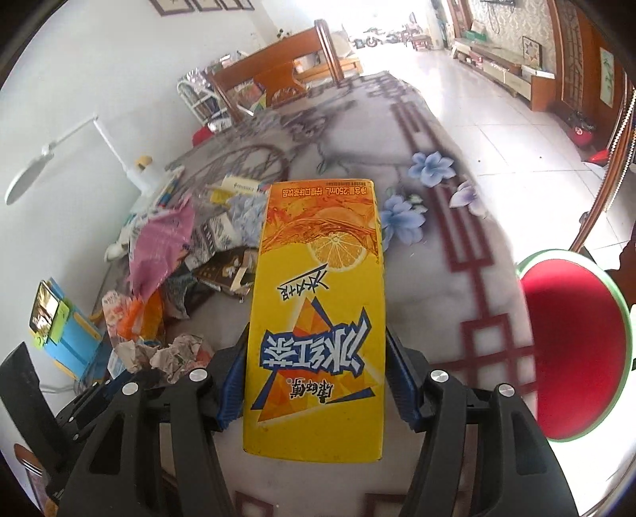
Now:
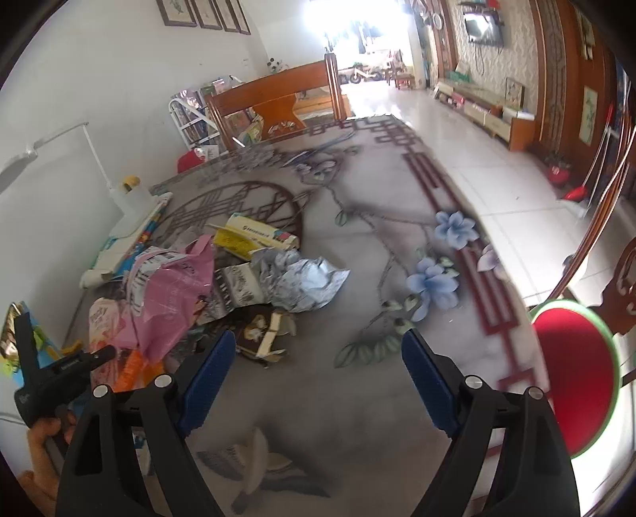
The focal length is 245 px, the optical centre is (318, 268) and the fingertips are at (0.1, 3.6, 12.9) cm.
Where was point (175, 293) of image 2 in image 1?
[162, 243]
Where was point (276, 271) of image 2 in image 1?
[243, 213]
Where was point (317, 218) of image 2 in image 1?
[300, 170]
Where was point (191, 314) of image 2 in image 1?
[175, 260]
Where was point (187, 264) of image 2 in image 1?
[173, 219]
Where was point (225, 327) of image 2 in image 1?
[208, 269]
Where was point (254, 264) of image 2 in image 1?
[231, 211]
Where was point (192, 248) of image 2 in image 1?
[179, 206]
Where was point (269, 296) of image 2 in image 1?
[244, 238]
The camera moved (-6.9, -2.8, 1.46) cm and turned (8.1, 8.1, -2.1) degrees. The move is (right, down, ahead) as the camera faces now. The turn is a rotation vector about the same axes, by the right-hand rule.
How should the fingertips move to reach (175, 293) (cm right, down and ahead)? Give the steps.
In image 1: (162, 243)
Lens distortion: too large to triangulate
Depth by eye ≈ 18.5 cm
Right of the camera ≈ -12.3 cm
Down from the camera ≈ 2.2 cm
From the fingertips = (right, down, depth) - fingertips = (-12.3, 2.2, 18.5) - (0.1, 3.6, 12.9) = (-12.4, -1.4, 5.6) cm
Between the fingers? no
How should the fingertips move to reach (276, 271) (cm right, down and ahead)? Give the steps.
In image 1: (243, 213)
Lens distortion: small
With the camera's turn undone = (243, 213) rotated by (-8.1, -8.1, 2.1) degrees = (207, 243)
Parallax in x = 207 - 276 = -69 px
Pixels from centre = 207 - 318 = -111 px
Depth = (focal length * move right - pixels from centre * move ahead) / parallax = (245 * (-6.9) - (-111) * 1.46) / (-69) = (-1690.5 - (-162.06)) / (-69) = -1528.44 / (-69) = 22.2 cm
Right of the camera = (x - centre x) * depth / focal length = (276 - 318) * 22.2 / 245 = -3.8 cm
Down from the camera = (y - centre y) * depth / focal length = (271 - 268) * 22.2 / 245 = 0.3 cm
From the fingertips = (right, down, depth) - fingertips = (-3.8, 0.3, 22.2) - (0.1, 3.6, 12.9) = (-3.9, -3.3, 9.3) cm
Between the fingers? no
